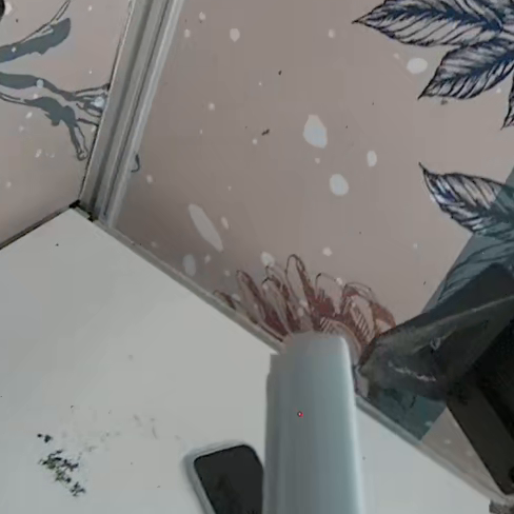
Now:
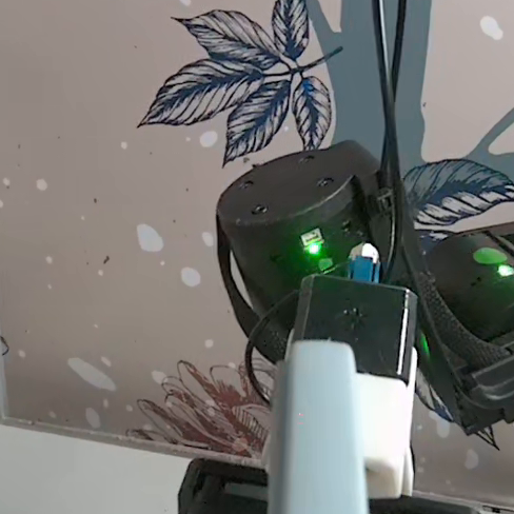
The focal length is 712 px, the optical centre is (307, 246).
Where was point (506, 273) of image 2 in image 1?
moved
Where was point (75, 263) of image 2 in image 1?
[234, 121]
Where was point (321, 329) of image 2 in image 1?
moved
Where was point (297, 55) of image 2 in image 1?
out of view
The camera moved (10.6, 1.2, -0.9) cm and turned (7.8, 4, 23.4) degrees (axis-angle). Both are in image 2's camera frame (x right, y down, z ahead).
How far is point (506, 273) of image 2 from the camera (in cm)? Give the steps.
Match in image 1: it moved, so can't triangulate
Estimated depth ≈ 32.7 cm
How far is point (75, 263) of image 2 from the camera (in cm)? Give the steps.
Match in image 1: (234, 121)
Lens distortion: small, but non-square pixels can throw off triangulation
Estimated depth ≈ 83.3 cm
